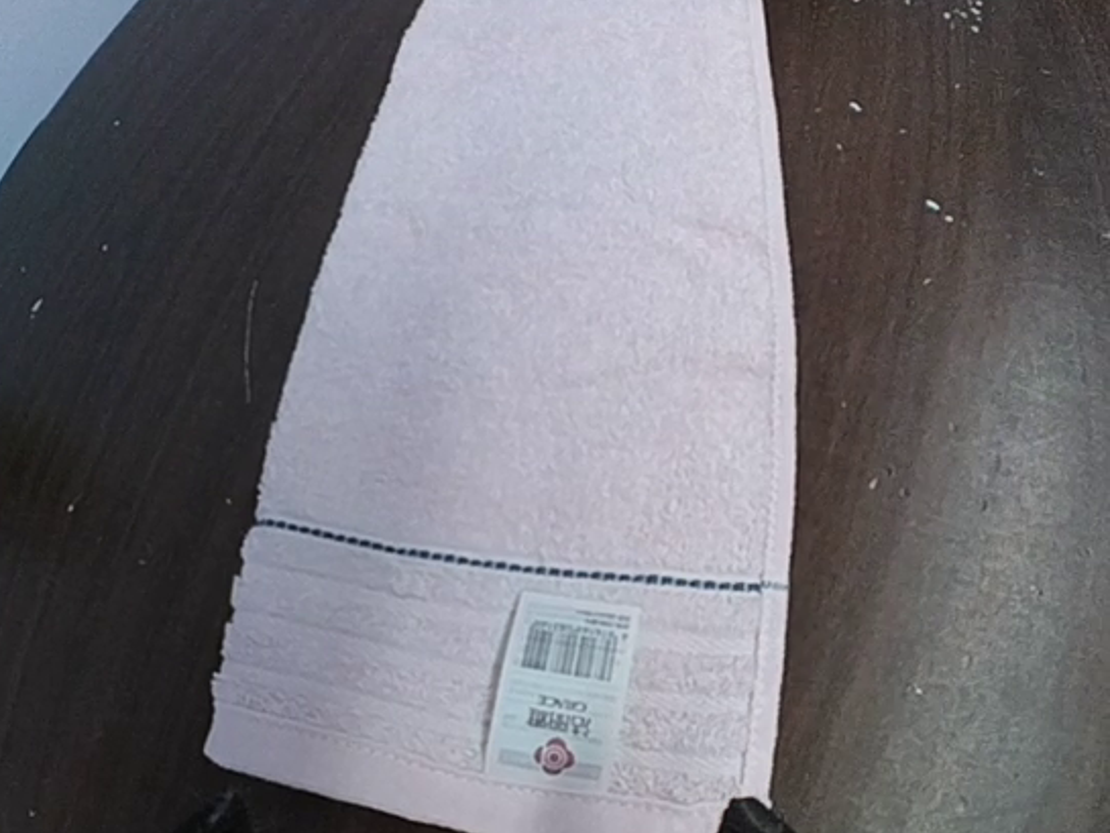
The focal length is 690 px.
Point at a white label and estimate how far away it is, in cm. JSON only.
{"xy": [565, 681], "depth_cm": 17.1}
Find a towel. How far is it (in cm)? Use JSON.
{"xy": [536, 400], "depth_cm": 19.4}
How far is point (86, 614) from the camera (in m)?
0.23
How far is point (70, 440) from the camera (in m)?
0.27
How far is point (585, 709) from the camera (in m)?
0.17
